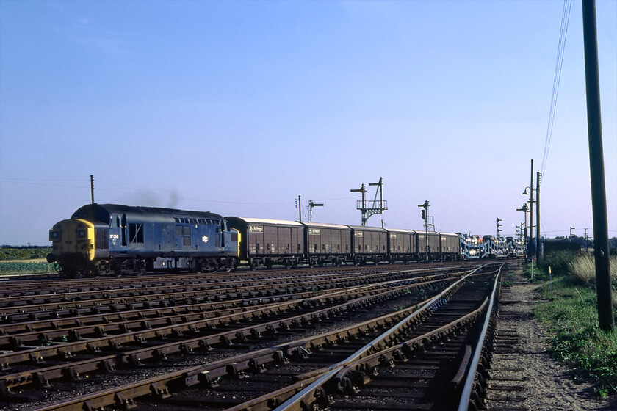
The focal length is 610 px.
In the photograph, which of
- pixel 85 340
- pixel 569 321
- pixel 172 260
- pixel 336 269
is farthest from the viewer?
pixel 336 269

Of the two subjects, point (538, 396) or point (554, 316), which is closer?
point (538, 396)

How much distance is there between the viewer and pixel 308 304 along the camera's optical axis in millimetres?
17109

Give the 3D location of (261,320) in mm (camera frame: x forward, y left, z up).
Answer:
(13727, 1073, -2605)

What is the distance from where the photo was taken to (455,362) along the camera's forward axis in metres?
8.79

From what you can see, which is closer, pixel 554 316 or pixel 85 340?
pixel 85 340

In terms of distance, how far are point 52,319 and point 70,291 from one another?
6863mm

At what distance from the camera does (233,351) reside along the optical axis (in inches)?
391

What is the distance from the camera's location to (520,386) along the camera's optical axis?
24.6 ft

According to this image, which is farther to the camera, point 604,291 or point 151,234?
point 151,234

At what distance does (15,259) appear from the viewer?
78625mm

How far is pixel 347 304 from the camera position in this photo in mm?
16266

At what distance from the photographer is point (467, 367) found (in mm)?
8109

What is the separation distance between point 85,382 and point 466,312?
1067 cm

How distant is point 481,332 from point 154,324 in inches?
255

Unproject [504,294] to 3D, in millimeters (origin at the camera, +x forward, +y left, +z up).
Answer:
(23266, -7517, -3427)

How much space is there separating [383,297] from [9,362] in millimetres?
13161

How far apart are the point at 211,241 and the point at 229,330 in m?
22.3

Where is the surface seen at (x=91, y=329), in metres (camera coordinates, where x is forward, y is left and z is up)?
(11.25, 4.03, -2.30)

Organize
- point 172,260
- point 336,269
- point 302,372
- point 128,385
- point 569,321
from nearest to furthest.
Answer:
point 128,385, point 302,372, point 569,321, point 172,260, point 336,269

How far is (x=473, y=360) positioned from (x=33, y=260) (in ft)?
238

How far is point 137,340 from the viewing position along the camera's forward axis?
34.6ft

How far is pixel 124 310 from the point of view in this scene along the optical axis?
14.9 meters
